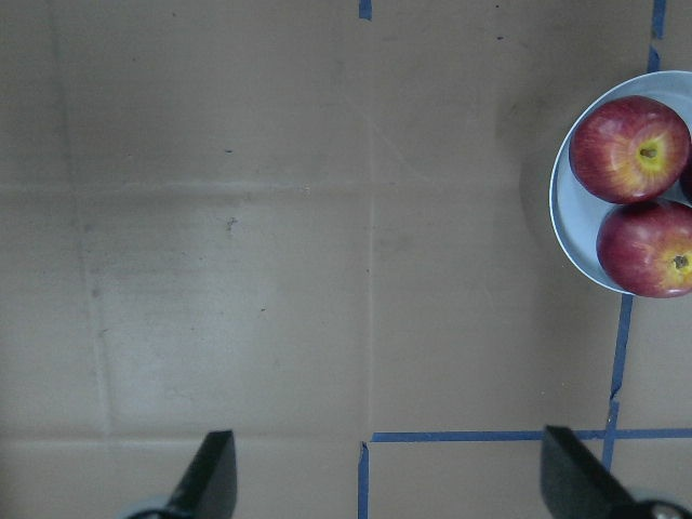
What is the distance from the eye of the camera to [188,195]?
42.9 centimetres

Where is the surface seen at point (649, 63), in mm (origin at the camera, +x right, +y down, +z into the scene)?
(246, -162, 407)

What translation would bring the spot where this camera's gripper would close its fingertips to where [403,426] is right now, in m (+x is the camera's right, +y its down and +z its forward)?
(0.042, 0.100, 0.320)

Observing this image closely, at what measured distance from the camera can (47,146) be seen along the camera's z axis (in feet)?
1.375

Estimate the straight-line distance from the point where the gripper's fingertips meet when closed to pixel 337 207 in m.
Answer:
0.292

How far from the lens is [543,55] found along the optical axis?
0.406 metres

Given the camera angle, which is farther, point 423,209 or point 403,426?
point 403,426

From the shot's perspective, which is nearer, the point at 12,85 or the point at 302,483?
the point at 12,85

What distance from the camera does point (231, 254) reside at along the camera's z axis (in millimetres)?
441

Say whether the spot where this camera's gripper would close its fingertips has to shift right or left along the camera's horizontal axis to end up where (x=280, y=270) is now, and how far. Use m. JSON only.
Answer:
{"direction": "left", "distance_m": 0.071}

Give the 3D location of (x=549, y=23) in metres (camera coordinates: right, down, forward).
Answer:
(0.162, -0.191, 0.400)

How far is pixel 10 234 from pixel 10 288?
0.049m

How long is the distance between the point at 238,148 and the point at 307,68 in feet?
0.284

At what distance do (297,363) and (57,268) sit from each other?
0.229 metres

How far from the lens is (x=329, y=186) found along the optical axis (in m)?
0.429

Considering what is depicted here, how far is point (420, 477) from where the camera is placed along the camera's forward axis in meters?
0.493

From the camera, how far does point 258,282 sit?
1.468ft

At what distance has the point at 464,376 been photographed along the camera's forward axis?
18.47 inches

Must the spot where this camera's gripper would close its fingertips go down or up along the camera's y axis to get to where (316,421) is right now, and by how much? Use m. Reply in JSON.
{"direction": "down", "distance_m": 0.095}

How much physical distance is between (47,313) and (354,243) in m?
0.284

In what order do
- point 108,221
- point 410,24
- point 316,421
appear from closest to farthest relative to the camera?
1. point 410,24
2. point 108,221
3. point 316,421

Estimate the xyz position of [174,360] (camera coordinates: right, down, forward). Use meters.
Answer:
(-0.159, 0.092, 0.463)

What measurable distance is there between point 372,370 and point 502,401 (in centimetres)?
12.8

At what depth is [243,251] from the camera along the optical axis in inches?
17.36

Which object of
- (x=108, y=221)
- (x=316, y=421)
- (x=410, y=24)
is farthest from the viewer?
(x=316, y=421)

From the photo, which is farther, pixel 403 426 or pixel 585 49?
pixel 403 426

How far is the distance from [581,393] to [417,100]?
1.020 ft
